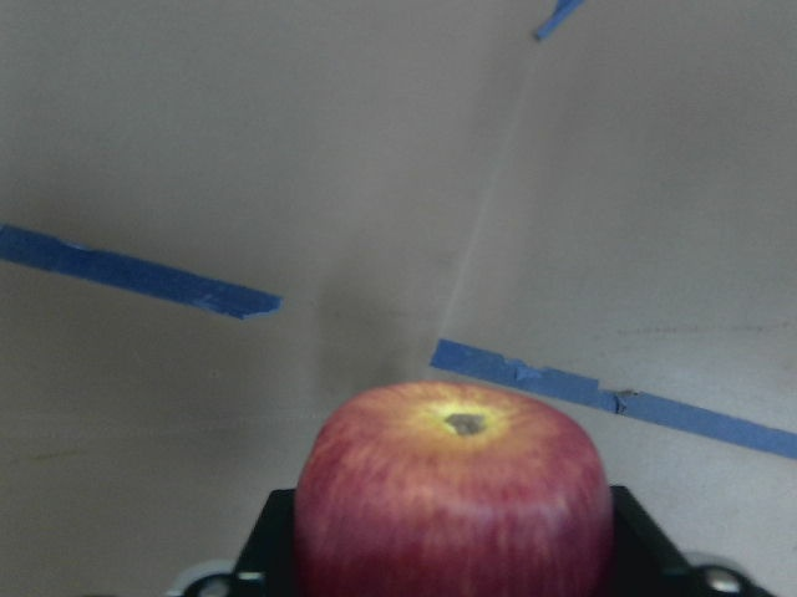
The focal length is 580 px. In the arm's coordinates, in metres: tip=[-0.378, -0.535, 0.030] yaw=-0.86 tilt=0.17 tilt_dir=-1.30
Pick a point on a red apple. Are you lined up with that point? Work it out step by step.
Red apple: pixel (441, 490)
Spot straight below the gripper: (446, 507)
Offset right in the image ≈ -0.006 m
Offset up in the image ≈ 0.016 m
Image right, in the arm's axes = (cos(yaw), sin(yaw)) = (cos(-0.86), sin(-0.86)) = (0.652, -0.758)
Image up, in the arm's axes = (-sin(yaw), cos(yaw)) = (0.758, 0.652)
Move = offset right × image right + offset up × image up = -0.006 × (0.652, -0.758) + 0.016 × (0.758, 0.652) = (0.008, 0.015) m
Goal = tip + move = (-0.378, -0.535) + (0.008, 0.015) = (-0.370, -0.520) m
Length of the move = √(0.008² + 0.015²) = 0.017 m
Lined up (within 0.02 m)? 0.017 < 0.02, so yes
